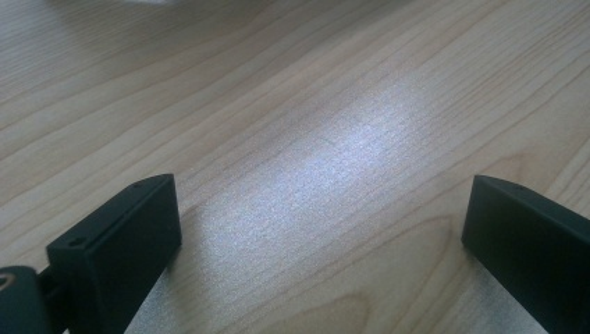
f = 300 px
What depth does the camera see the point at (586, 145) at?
about 14.7 centimetres
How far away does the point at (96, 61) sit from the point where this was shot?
about 17.8 centimetres
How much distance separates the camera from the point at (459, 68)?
about 17.2 centimetres
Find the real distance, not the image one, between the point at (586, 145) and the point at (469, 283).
about 10.0 centimetres
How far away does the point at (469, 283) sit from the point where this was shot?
about 11.4 centimetres
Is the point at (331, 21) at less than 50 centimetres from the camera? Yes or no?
yes
